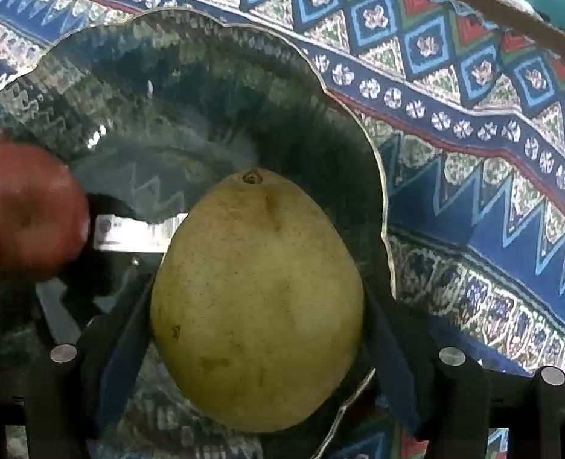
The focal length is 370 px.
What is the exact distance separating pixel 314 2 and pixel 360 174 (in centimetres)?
12.6

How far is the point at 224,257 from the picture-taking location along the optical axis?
0.088 metres

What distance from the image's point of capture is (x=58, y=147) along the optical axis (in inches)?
8.14

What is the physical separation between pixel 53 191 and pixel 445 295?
17.8cm

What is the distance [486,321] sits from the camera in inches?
5.65

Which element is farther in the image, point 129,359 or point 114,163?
point 114,163

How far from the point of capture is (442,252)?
0.153 metres

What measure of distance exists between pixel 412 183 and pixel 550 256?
0.083 meters

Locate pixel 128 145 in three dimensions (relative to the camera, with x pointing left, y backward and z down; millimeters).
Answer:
(89, -200, -48)

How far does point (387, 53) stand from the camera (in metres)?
0.185

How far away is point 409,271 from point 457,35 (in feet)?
0.452

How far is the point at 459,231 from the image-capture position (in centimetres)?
15.1

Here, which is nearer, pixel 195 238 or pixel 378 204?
pixel 195 238

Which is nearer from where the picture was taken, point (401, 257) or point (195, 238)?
point (195, 238)

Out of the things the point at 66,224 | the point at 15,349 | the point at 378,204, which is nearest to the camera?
the point at 378,204

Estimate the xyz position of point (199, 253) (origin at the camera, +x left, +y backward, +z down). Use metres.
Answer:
(0.020, -0.091, 0.006)

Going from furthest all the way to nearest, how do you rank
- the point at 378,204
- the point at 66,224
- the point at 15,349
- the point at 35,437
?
1. the point at 15,349
2. the point at 66,224
3. the point at 378,204
4. the point at 35,437

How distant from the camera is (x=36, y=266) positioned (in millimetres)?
147

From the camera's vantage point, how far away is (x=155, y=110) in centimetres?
20.0

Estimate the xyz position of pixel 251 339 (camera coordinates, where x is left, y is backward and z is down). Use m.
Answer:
(0.007, -0.085, 0.026)

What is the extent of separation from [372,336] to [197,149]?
138 mm

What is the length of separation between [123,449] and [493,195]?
222 mm

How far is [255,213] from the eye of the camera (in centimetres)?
9.2
